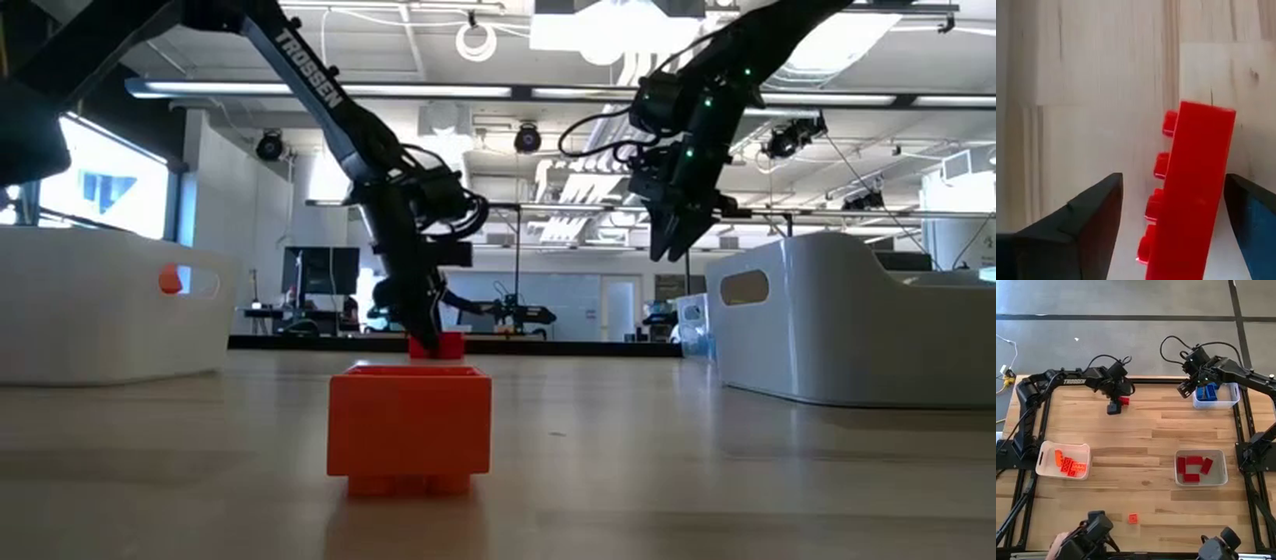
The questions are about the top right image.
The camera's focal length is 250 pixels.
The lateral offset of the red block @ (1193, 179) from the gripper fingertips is 0.3 cm to the right.
